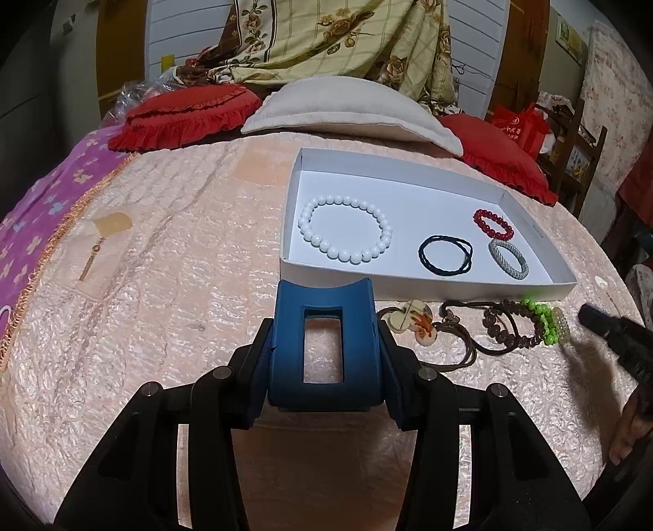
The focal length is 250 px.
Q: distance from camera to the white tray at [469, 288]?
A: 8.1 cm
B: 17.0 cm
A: B
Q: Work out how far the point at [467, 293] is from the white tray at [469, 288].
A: 0.7 cm
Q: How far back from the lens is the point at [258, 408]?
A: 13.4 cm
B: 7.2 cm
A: B
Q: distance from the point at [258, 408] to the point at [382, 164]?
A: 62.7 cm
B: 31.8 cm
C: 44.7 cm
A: B
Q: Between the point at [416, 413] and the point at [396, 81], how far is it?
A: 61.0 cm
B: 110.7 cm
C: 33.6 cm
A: B
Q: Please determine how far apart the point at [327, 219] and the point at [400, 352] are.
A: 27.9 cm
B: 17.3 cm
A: B
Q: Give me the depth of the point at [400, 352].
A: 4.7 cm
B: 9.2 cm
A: B
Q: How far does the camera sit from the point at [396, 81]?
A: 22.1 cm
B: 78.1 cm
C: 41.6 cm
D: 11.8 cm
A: B
